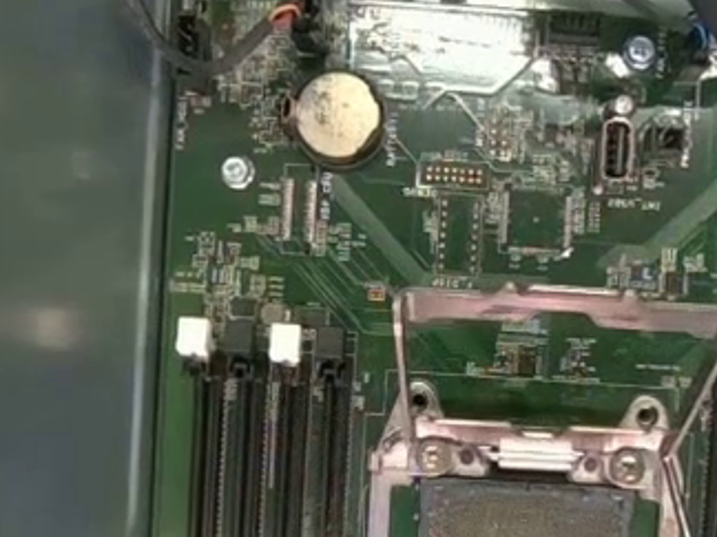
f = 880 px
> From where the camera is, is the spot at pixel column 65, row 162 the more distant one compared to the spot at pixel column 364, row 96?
no
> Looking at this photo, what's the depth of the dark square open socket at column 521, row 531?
It's about 200 mm away.
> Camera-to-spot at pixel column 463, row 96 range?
218 mm, roughly.
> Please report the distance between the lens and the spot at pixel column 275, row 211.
Roughly 222 mm.
